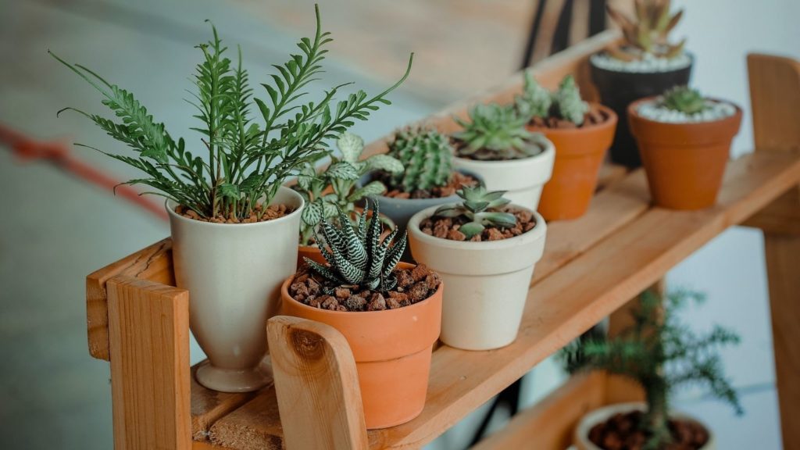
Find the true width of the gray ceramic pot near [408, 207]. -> About 8.9 cm
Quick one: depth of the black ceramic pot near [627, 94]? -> About 138.3 cm
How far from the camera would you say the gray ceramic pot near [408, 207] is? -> About 103.6 cm
